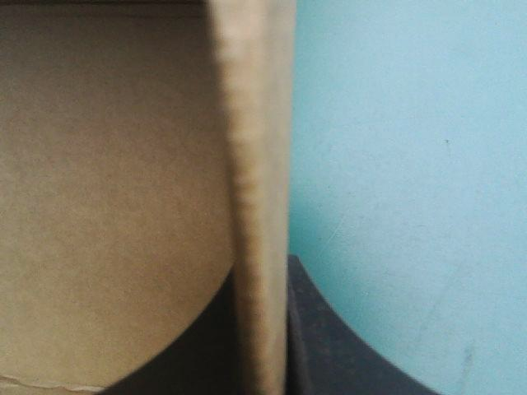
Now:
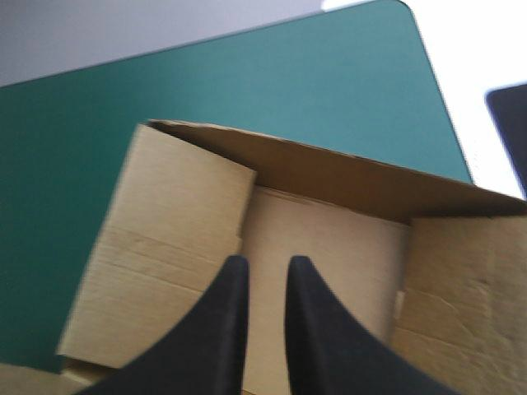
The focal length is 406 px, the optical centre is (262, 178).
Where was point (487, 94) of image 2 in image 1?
out of view
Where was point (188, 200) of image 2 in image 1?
out of view
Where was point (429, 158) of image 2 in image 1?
out of view
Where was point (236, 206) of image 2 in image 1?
out of view
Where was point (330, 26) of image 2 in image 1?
out of view
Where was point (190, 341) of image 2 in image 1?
on the gripper
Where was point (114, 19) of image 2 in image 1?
out of view
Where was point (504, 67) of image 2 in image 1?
out of view
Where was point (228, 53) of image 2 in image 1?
out of view
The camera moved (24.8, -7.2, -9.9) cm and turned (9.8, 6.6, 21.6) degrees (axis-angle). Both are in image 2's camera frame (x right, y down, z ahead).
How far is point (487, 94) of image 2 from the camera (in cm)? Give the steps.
In image 1: out of view, so can't triangulate
Estimated depth ≈ 40.0 cm
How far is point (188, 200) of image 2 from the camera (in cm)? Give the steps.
In image 1: out of view, so can't triangulate
Estimated depth ≈ 29.9 cm
